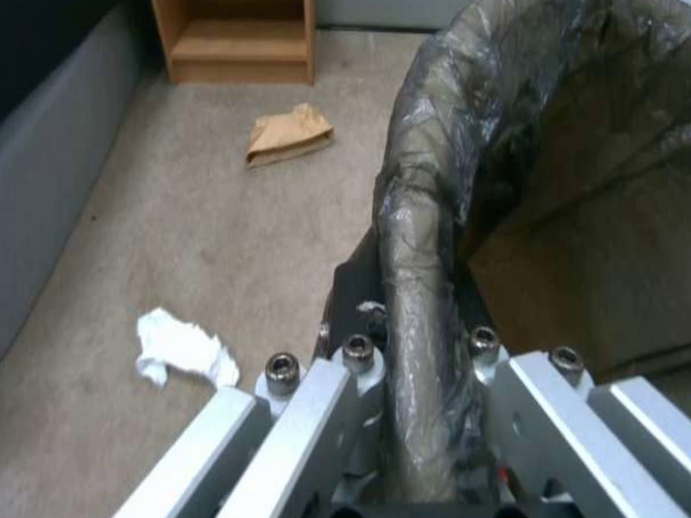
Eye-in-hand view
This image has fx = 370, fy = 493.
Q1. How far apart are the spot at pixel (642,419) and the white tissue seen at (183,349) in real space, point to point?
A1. 54.9 centimeters.

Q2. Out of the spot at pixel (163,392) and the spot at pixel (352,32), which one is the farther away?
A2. The spot at pixel (352,32).

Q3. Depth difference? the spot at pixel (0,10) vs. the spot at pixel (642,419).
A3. 48.5 centimeters.

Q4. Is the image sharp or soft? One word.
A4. Soft

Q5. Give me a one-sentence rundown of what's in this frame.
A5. A gripper's metal fingers are at the rim of a bin lined with a translucent plastic bag, with a crumpled white tissue and a brown paper item on the carpet and part of a wooden shelf behind.

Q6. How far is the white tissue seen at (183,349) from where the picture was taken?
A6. 53.6 centimeters.

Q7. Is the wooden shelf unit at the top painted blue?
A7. No, it's a light brown wood colour.

